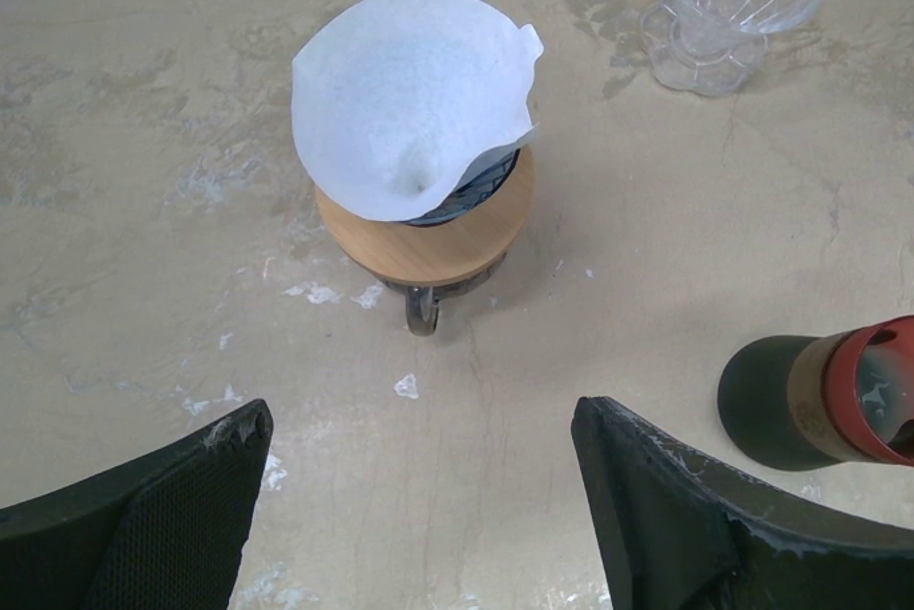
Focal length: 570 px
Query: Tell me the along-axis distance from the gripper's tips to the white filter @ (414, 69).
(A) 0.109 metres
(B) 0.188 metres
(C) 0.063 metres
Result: B
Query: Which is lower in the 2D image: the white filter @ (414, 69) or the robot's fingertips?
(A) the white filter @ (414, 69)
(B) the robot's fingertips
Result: B
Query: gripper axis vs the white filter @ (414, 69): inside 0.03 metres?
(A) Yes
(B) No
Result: A
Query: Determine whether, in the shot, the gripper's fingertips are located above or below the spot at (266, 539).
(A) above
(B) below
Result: A
